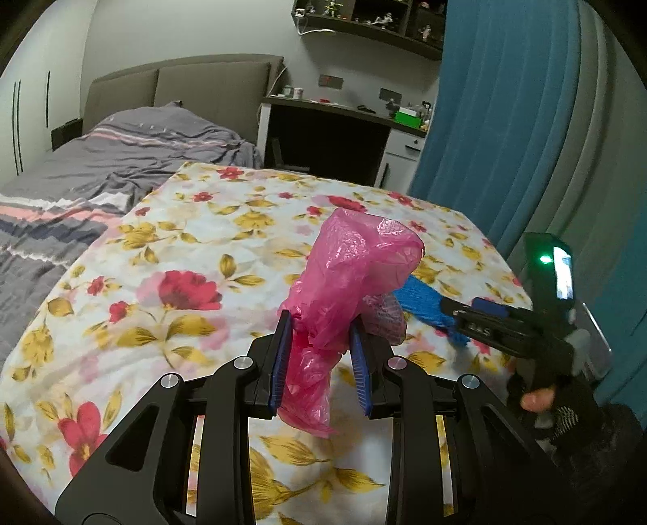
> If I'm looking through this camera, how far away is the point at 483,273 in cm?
~39 cm
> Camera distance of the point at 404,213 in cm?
~52 cm
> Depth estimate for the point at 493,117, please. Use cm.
~64 cm
